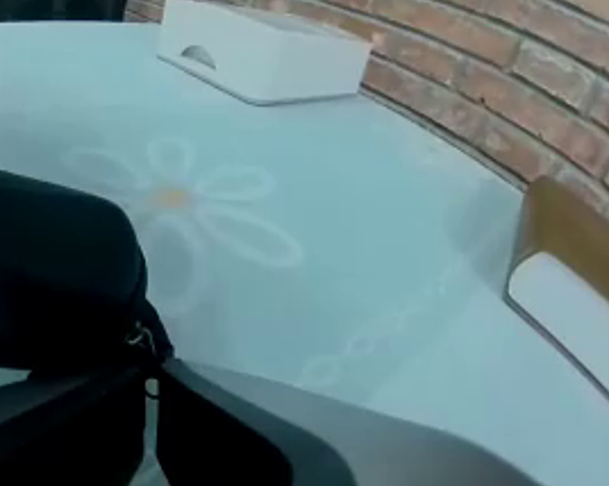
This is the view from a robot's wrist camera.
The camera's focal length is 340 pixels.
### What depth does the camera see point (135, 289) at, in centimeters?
approximately 10.6 centimeters

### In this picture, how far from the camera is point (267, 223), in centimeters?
approximately 21.7 centimeters

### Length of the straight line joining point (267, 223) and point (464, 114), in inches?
approximately 18.5 inches

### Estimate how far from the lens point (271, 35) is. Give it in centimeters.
approximately 32.6 centimeters

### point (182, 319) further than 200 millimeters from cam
no

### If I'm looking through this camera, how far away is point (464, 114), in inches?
approximately 21.5 inches

